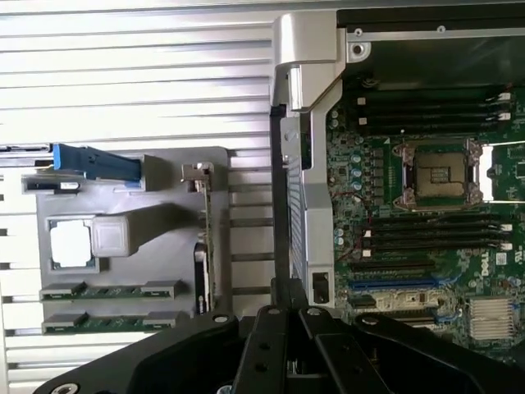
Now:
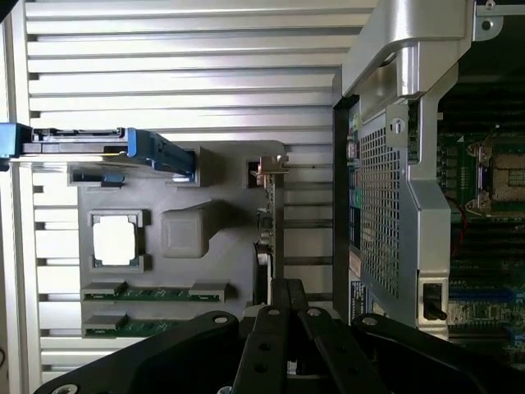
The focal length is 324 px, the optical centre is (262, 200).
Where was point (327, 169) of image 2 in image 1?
[268, 171]
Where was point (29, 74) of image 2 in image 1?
out of view
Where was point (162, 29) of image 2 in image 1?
[111, 45]
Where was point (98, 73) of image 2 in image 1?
[52, 87]
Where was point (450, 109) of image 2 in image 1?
[374, 114]
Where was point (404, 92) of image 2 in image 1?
[294, 107]
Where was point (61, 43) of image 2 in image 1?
[14, 59]
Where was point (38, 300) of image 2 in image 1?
[2, 302]
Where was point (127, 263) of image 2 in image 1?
[84, 264]
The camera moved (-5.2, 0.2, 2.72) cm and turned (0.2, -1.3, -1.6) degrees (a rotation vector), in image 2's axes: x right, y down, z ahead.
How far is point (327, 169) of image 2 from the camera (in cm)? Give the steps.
In image 1: (268, 171)
Lens distortion: small
Without the rotation = (268, 171) rotated by (-0.2, 1.3, 1.6) degrees = (276, 172)
Shift in x = 276 - 327 = -51 px
Pixels from centre = 276 - 262 = 14 px
Depth = (focal length * move right - pixels from centre * move ahead) / shift = (324 * (-5.2) - 14 * 2.72) / (-51) = (-1684.8 - 38.08) / (-51) = -1722.88 / (-51) = 33.8 cm
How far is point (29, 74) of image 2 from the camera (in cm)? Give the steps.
In image 1: out of view, so can't triangulate
Depth by eye ≈ 34.5 cm
